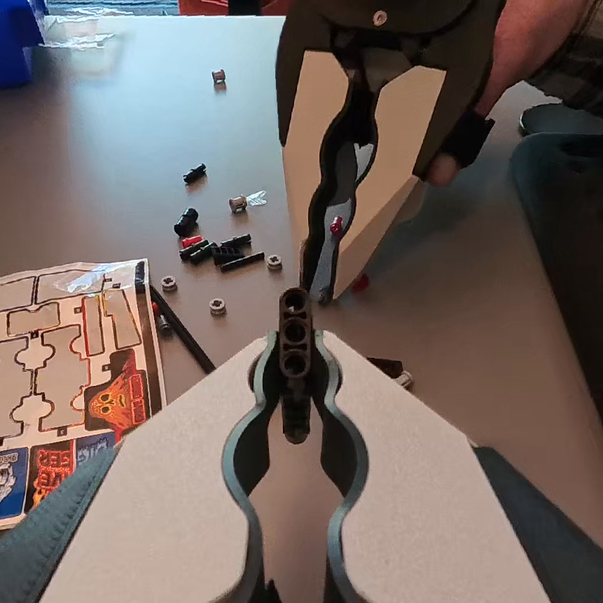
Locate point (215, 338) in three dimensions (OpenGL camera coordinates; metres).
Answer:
(-0.039, -0.019, -0.259)

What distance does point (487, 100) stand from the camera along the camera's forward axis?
0.285 meters

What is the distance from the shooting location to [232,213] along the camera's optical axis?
0.330 metres

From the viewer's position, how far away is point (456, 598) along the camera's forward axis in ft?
0.212

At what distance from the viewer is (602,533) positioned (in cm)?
18.7

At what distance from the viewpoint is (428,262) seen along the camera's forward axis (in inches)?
11.69

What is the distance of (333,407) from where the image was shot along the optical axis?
10.3 centimetres

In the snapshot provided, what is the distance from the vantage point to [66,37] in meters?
0.483

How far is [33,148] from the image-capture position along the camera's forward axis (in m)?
0.383

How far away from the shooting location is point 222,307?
267mm
